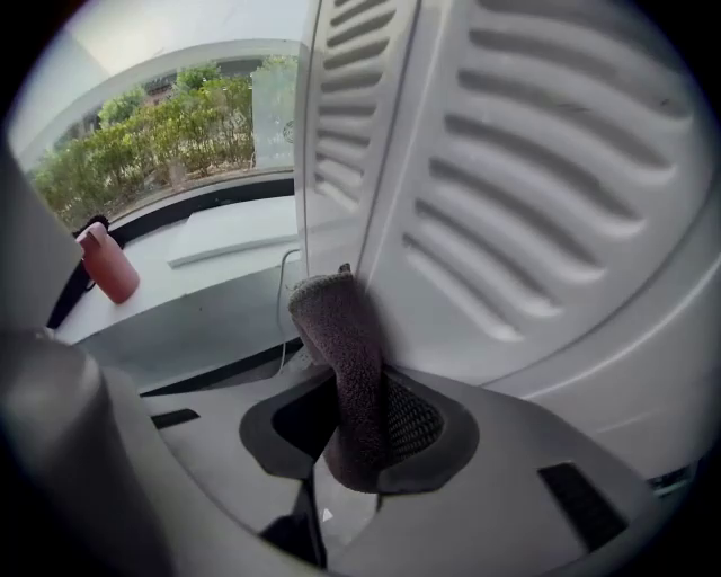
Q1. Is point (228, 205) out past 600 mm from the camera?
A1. no

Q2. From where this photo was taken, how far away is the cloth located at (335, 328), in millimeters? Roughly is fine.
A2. 71

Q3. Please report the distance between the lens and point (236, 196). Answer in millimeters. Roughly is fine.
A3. 352

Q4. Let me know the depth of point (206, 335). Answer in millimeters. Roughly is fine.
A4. 251

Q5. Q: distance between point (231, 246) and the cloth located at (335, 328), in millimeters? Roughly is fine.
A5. 303

